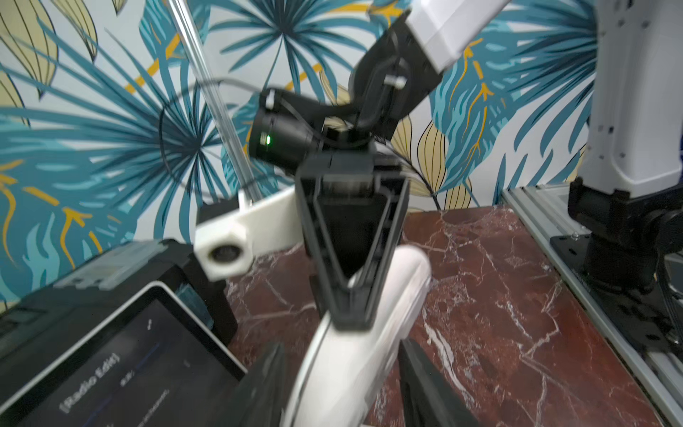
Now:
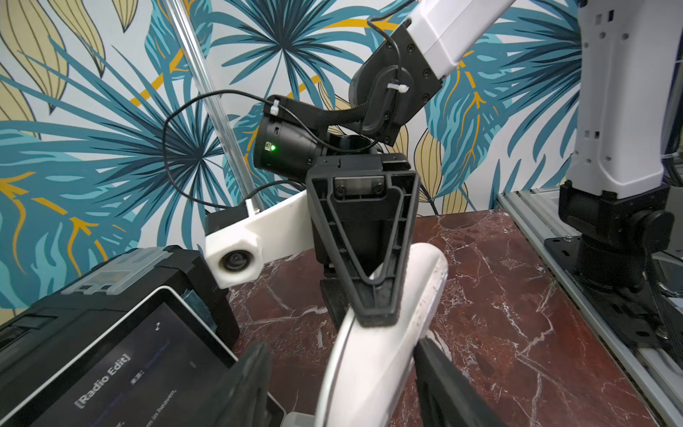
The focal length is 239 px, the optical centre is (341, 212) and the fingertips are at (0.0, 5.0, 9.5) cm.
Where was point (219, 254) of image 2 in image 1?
[208, 247]
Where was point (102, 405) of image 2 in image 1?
[89, 409]
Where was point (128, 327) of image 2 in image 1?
[119, 324]
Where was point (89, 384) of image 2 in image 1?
[75, 386]
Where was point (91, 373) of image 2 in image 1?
[78, 373]
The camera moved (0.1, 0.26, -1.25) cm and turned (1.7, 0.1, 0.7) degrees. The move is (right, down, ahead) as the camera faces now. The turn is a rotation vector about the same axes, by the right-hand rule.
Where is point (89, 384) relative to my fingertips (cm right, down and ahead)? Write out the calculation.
Same point in image 1: (75, 386)
Lens distortion: small
Without the rotation = (75, 386) rotated by (-1.7, -0.1, -0.7) degrees = (70, 401)
Disparity in x = 70 - 89 = -19 px
Pixels from centre = 70 - 341 = -271 px
Depth = (focal length · move right - pixels from centre · move ahead) / disparity = (239 · 0.1 - (-271) · (-1.25)) / (-19) = (23.9 - 338.75) / (-19) = -314.85 / (-19) = 16.6 cm
Right of the camera ≈ -17.6 cm
Down from the camera ≈ 11.2 cm
Offset = (right, down, depth) - fingertips = (-17.6, 11.2, 16.6) - (0.0, 5.0, 9.5) = (-17.6, 6.2, 7.1) cm
Would closing now pinch that exact spot? no
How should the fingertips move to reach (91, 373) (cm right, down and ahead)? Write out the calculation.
Same point in image 1: (78, 373)
Lens distortion: small
Without the rotation = (78, 373) rotated by (-1.7, -0.1, -0.7) degrees = (74, 387)
Disparity in x = 74 - 91 = -17 px
Pixels from centre = 74 - 341 = -267 px
Depth = (focal length · move right - pixels from centre · move ahead) / disparity = (239 · 0.1 - (-267) · (-1.25)) / (-17) = (23.9 - 333.75) / (-17) = -309.85 / (-17) = 18.2 cm
Right of the camera ≈ -19.1 cm
Down from the camera ≈ 11.5 cm
Offset = (right, down, depth) - fingertips = (-19.1, 11.5, 18.2) - (0.0, 5.0, 9.5) = (-19.1, 6.5, 8.7) cm
Would closing now pinch that exact spot? no
